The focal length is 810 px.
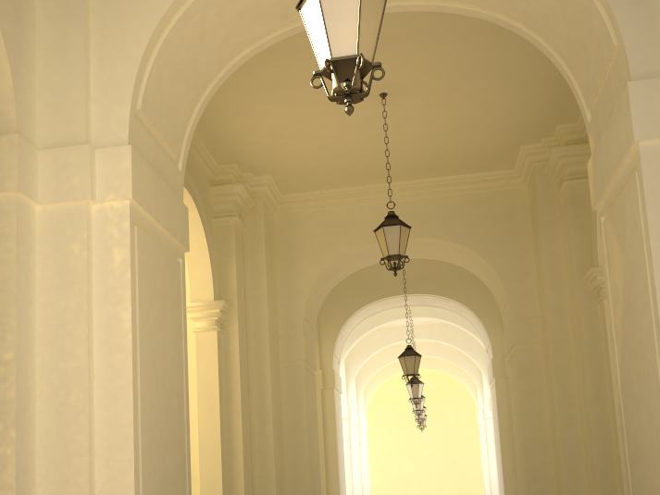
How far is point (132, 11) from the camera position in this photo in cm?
654

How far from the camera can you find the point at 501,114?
1237 cm

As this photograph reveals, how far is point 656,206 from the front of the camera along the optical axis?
18.4 ft

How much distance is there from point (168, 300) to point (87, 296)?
1.03 m

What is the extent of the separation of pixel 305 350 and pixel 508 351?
3586 millimetres

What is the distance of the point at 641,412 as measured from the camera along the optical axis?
5902mm

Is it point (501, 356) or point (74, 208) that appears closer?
point (74, 208)

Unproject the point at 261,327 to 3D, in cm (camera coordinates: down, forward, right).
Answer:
(134, 1346, -114)

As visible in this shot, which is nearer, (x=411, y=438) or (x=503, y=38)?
(x=503, y=38)

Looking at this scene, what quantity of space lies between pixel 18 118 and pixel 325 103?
6.12 meters

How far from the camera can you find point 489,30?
1016cm

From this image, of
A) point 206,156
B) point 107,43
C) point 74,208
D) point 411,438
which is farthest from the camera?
point 411,438

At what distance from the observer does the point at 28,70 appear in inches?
246

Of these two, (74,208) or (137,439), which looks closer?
(137,439)

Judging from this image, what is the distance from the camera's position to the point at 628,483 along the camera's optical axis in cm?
636

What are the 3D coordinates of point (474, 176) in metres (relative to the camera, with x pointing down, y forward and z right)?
(-1.19, 14.55, 2.48)

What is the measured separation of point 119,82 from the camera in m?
6.39

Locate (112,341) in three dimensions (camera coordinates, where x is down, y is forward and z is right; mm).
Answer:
(685, 5825, -1595)

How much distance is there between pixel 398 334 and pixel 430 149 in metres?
15.1

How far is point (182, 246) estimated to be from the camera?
7.31 metres

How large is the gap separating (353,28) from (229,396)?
892cm

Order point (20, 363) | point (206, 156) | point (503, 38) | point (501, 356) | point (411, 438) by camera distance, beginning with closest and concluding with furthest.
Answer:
point (20, 363), point (503, 38), point (206, 156), point (501, 356), point (411, 438)

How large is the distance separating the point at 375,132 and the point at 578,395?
505 cm
